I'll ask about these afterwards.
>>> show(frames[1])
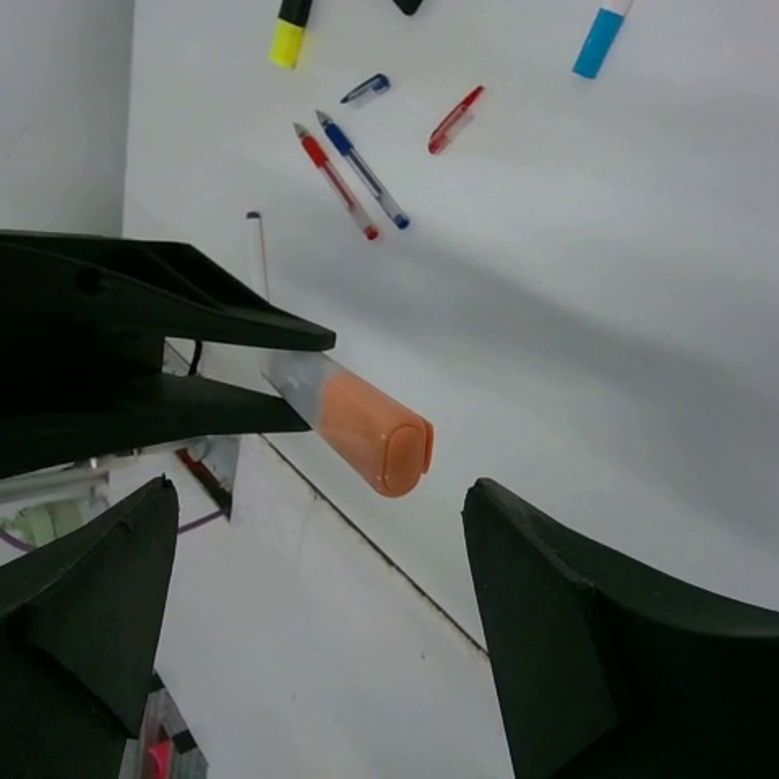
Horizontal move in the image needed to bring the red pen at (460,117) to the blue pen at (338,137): left.
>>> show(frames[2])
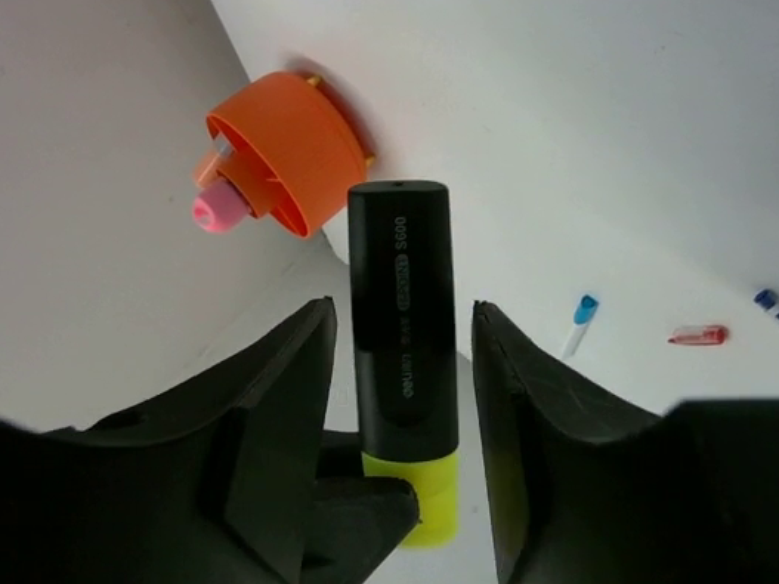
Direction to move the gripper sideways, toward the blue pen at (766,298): right.
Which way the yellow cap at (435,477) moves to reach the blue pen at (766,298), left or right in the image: right.
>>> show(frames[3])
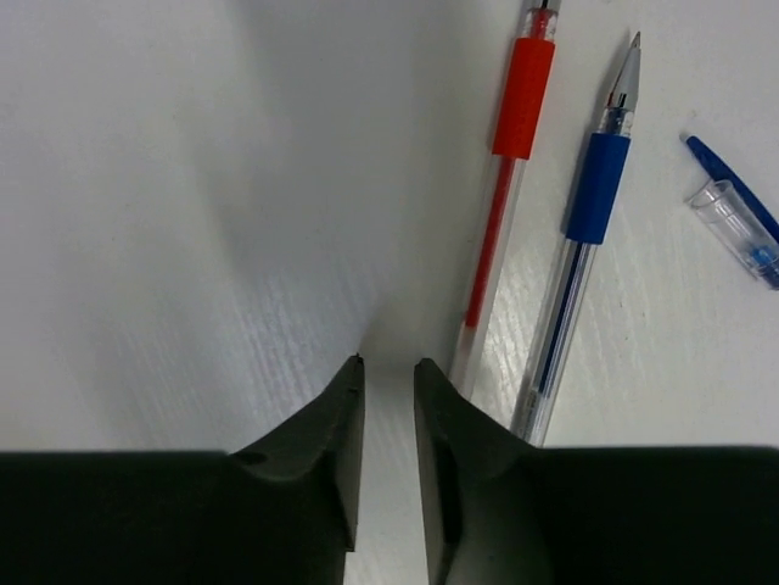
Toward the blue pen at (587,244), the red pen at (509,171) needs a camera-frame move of 2 cm to the right, 2 cm down and 0 cm forward.
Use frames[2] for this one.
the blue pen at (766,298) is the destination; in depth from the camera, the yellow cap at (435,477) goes farther
